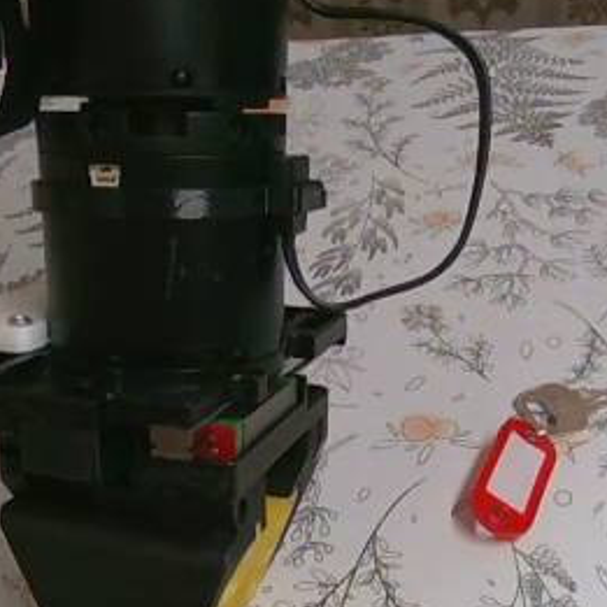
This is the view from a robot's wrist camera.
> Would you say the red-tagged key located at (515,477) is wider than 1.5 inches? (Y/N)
N
